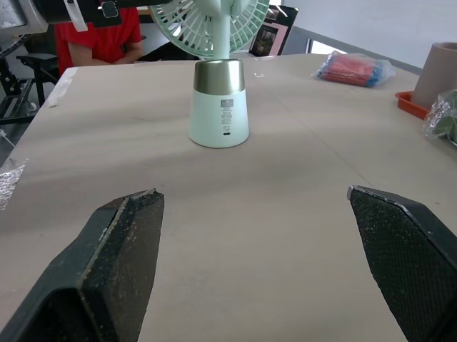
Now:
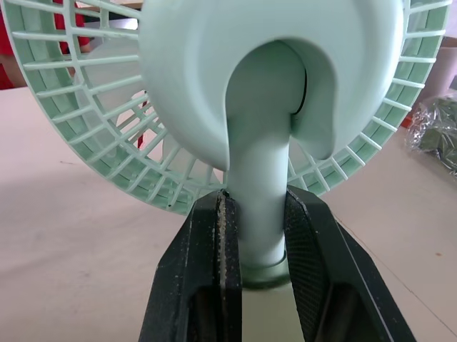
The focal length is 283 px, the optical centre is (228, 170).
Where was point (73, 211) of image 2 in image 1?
[151, 147]
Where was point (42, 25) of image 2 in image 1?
out of view
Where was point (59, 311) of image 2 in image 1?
hidden
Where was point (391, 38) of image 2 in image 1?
out of view
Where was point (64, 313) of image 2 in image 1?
hidden
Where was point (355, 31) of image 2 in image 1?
out of view
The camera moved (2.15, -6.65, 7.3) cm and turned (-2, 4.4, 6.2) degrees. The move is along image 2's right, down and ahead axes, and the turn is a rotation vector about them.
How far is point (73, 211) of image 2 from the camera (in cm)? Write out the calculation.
In image 1: (151, 147)
Lens distortion: small
Corrected for the turn = (151, 147) rotated by (2, -4.4, -6.2) degrees = (124, 146)
Shift in y = 146 - 211 = -65 px
Pixels from centre = 146 - 170 = -24 px
Depth = (focal length * move down - pixels from centre * move ahead) / shift = (283 * (-6.65) - (-24) * 7.3) / (-65) = (-1881.95 - (-175.2)) / (-65) = -1706.75 / (-65) = 26.3 cm
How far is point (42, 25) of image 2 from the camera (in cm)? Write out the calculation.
In image 1: out of view, so can't triangulate
Depth by eye ≈ 8.3 cm
